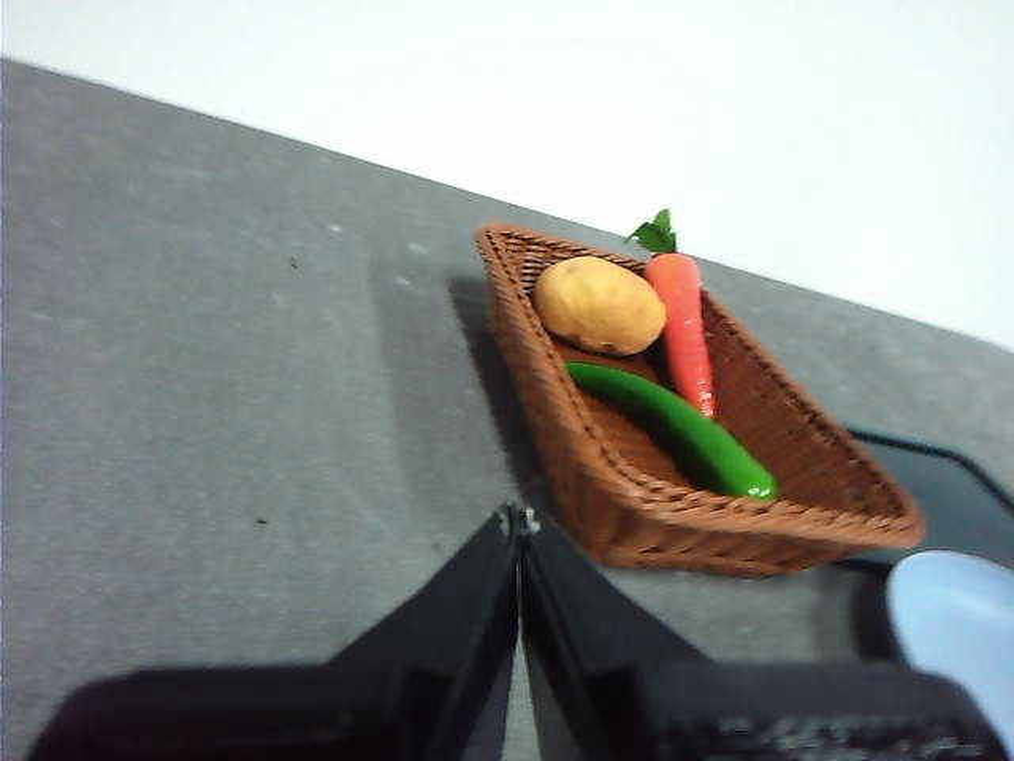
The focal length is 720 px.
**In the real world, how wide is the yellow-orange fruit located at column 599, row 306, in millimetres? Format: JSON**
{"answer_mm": 61}

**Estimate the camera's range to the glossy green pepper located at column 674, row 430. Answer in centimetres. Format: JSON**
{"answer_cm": 40.9}

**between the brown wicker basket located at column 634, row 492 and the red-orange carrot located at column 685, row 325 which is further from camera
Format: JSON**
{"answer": "red-orange carrot"}

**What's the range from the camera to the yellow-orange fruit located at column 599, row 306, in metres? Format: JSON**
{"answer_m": 0.472}

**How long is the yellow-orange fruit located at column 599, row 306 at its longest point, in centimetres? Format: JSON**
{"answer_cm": 9.1}

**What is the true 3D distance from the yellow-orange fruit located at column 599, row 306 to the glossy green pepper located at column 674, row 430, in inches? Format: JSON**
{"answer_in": 4.1}

